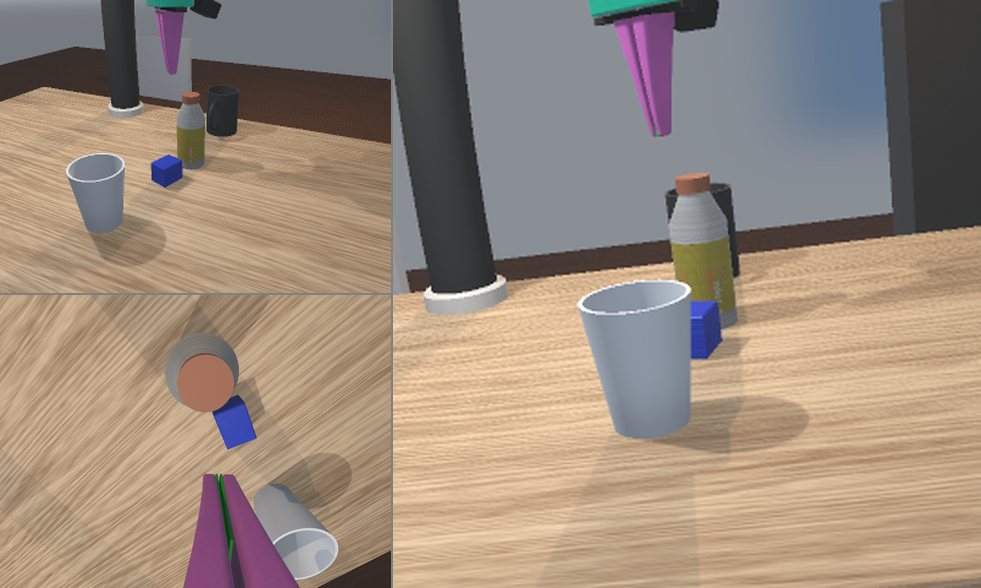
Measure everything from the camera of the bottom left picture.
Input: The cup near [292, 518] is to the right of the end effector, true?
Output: yes
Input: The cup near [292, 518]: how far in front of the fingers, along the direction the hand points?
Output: 10.3 cm
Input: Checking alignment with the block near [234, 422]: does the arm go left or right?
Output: right
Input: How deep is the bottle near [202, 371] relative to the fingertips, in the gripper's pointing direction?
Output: 4.0 cm
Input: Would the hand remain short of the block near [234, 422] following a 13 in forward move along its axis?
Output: no
